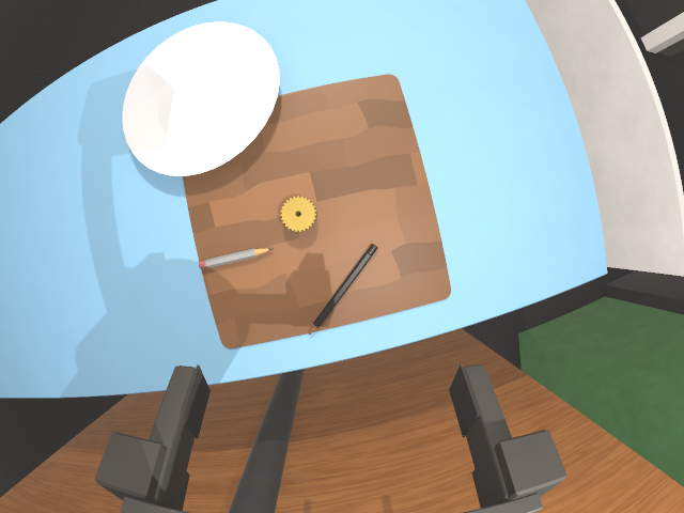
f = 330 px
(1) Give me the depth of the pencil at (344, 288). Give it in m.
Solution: Close to 0.379 meters.
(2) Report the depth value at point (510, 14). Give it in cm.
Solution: The depth is 37.5 centimeters.
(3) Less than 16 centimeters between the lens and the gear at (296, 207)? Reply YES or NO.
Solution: NO
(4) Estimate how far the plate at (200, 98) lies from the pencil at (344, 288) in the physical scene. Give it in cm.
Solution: It comes to 30.8 centimeters.
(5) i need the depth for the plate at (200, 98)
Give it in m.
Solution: Looks like 0.365 meters.
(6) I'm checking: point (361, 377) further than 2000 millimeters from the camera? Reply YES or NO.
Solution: NO
